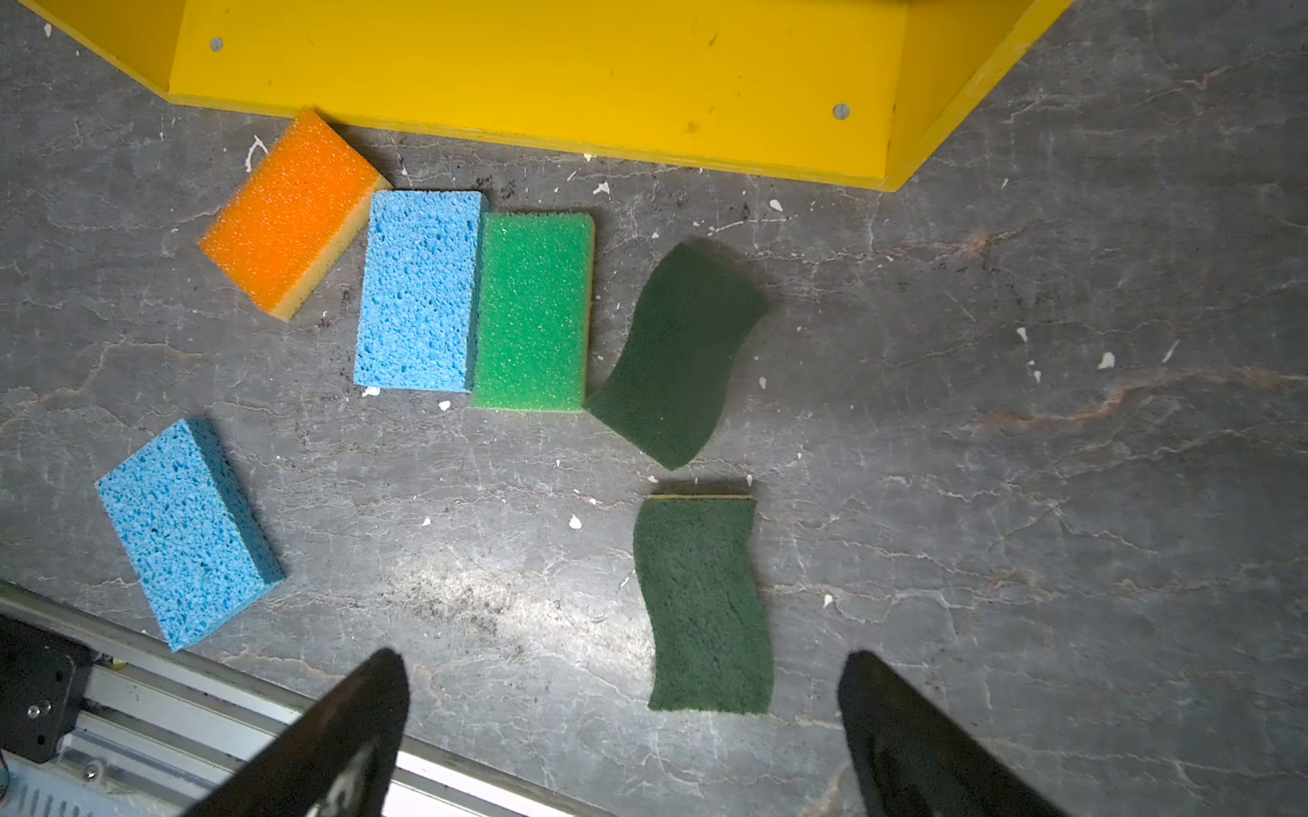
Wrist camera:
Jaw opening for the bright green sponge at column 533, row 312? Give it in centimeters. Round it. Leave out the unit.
7
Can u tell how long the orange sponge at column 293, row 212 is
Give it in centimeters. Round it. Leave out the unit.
11
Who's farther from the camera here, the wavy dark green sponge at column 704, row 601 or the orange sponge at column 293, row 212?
orange sponge
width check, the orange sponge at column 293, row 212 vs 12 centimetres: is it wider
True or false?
False
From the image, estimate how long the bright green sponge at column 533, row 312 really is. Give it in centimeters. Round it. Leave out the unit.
11
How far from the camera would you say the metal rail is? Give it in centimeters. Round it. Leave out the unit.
31
